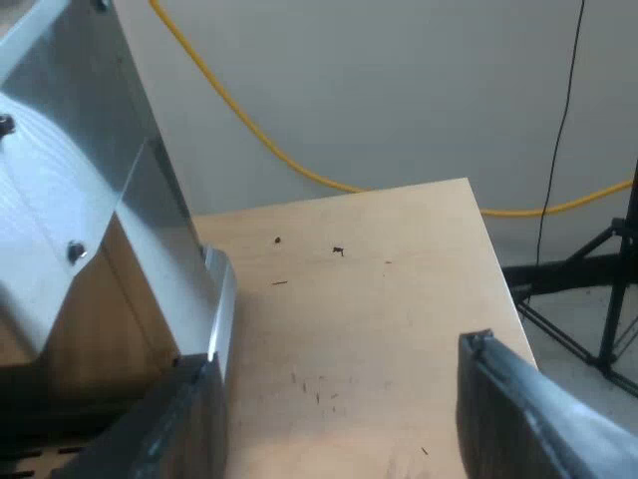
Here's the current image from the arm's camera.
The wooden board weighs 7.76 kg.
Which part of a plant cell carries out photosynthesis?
The chloroplast
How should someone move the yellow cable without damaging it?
Lift it gently, without kinking or yanking it.
Say which is nearer to the lens: the surface at x=52, y=352 or the table @ x=379, y=289.
the surface at x=52, y=352
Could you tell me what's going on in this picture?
Two dark, blurry gripper fingers reach over a light wooden surface with dark marks on it, beside a shiny metal structure, with a yellow cable running along a pale wall behind.
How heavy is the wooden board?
The wooden board weighs 7.76 kg.
Measure how far the table @ x=379, y=289 and the point @ x=60, y=150 are from each other. In metres, please.
approx. 0.354 meters
